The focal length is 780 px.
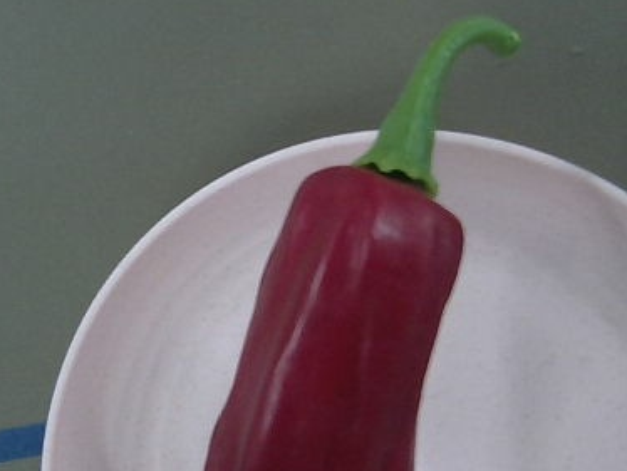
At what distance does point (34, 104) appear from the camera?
25.2 cm

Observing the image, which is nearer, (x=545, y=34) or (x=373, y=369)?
(x=373, y=369)

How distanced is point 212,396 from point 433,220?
13.4cm

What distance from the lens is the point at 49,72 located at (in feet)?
0.83

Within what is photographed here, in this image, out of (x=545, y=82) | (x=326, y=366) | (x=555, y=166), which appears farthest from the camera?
(x=545, y=82)

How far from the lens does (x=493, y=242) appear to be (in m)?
0.23

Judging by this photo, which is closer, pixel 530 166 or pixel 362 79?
pixel 530 166

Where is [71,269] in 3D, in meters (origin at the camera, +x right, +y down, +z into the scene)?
(-0.080, 0.011, 0.251)

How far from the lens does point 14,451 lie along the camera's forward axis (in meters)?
0.25

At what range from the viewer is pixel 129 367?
0.766 ft

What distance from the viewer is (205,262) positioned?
0.760ft

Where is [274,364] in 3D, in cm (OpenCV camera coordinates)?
(-0.6, 2.1, 12.6)

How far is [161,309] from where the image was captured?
0.762 ft

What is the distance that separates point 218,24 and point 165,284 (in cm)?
8.5

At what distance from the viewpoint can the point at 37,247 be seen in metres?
0.25

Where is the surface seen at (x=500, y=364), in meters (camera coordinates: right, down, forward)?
(0.054, 0.037, 0.231)

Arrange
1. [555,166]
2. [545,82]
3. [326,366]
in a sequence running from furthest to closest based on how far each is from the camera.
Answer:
[545,82] → [555,166] → [326,366]

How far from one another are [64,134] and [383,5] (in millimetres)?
111

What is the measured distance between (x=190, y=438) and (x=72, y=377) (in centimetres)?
4.1

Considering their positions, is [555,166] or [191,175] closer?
[555,166]

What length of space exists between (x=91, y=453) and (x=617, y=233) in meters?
0.16

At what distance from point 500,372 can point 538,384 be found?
0.036ft

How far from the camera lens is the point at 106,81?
250 mm
